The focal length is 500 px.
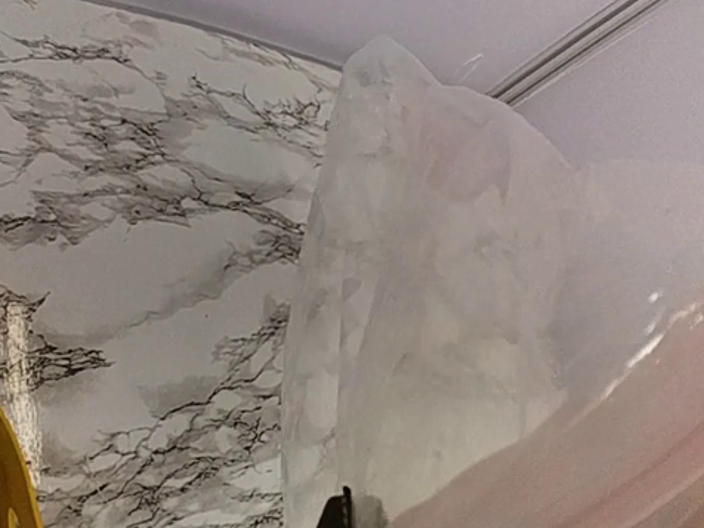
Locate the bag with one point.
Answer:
[444, 321]

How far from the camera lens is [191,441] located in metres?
0.291

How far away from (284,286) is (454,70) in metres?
0.441

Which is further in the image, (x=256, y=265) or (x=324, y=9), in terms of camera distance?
(x=324, y=9)

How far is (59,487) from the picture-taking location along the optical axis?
0.227 metres

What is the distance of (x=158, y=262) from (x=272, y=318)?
95mm

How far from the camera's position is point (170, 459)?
0.910 feet

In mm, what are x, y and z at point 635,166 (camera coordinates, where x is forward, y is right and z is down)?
(586, 378, -129)

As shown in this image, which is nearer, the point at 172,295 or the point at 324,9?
the point at 172,295

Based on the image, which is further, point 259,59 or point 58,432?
point 259,59

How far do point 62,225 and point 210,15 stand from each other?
0.292 m

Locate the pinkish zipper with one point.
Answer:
[636, 441]

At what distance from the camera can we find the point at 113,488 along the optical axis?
0.810 ft

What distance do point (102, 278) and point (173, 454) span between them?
0.120 meters

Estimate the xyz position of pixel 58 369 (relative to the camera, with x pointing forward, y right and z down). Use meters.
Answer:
(0.254, -0.172, 0.062)

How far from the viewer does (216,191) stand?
0.382 m

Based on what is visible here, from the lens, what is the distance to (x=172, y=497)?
0.268 meters

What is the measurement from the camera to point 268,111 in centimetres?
45.7

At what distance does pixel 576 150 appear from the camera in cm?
65.9
